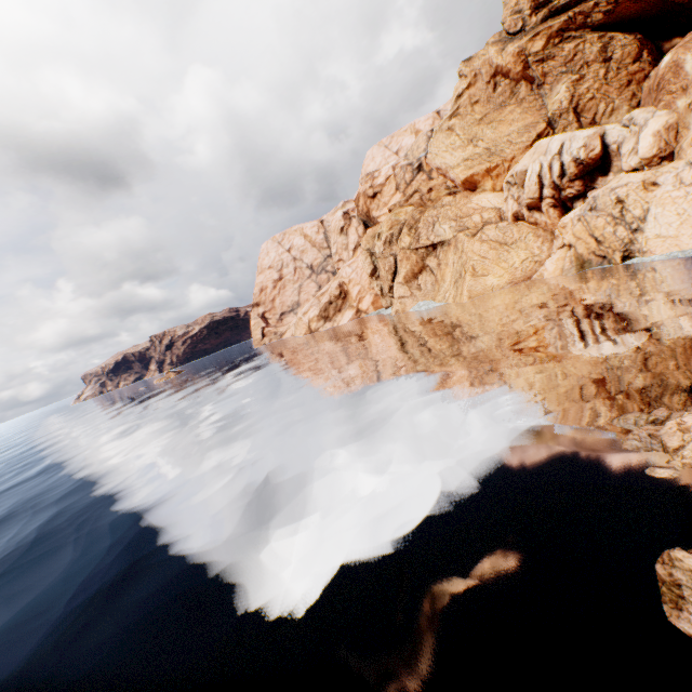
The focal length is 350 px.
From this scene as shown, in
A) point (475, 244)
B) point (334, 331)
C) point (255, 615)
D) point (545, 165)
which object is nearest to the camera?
point (255, 615)

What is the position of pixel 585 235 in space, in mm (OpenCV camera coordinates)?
(21999, -10180, 31781)

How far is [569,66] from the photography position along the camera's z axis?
35.6 metres

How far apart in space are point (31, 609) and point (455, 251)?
47383 mm

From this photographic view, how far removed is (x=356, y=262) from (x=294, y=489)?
2498 inches

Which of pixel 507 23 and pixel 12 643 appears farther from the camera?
pixel 507 23

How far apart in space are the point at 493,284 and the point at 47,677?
1676 inches

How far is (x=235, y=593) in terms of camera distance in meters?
9.11

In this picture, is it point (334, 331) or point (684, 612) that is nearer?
point (684, 612)

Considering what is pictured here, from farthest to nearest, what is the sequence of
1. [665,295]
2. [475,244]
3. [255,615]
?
[475,244] → [665,295] → [255,615]

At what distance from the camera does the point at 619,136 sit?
32.9 meters

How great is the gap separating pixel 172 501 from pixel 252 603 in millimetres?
9716

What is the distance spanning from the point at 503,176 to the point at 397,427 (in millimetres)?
44738

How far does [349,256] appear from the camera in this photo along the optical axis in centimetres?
7731

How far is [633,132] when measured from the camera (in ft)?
101

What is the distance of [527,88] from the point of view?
40.5m

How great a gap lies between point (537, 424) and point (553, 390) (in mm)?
2523

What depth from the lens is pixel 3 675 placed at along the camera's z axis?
932 centimetres

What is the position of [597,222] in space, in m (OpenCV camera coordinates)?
(22.08, -10.87, 30.39)

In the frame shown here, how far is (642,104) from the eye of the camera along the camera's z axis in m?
33.1

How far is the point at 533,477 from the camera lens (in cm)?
923

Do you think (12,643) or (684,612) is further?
(12,643)

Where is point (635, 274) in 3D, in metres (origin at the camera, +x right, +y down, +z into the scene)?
(20.75, -5.16, 24.83)
